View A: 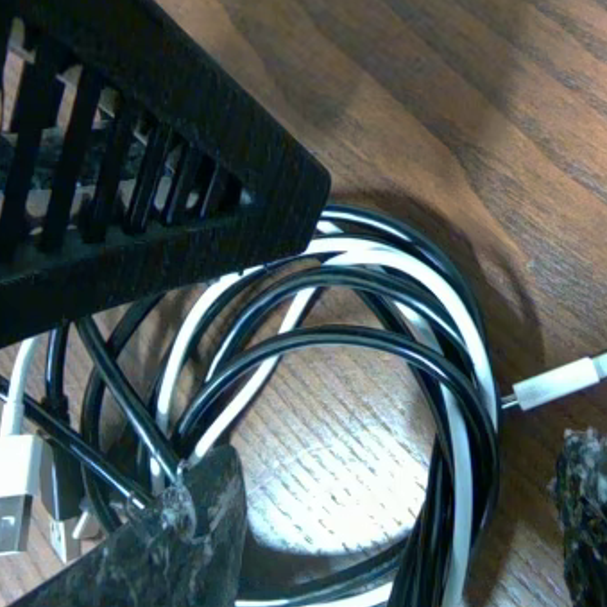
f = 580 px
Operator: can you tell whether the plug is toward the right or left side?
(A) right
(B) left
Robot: B
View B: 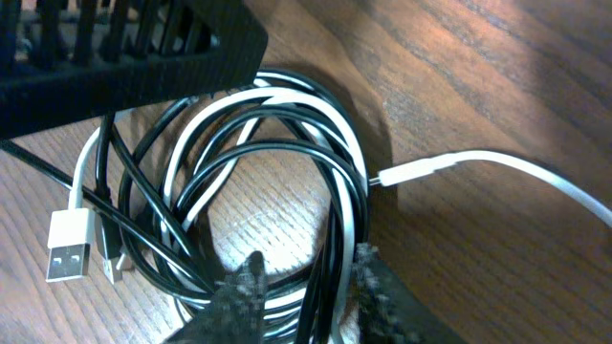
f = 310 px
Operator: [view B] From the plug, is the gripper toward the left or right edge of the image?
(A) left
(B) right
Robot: B
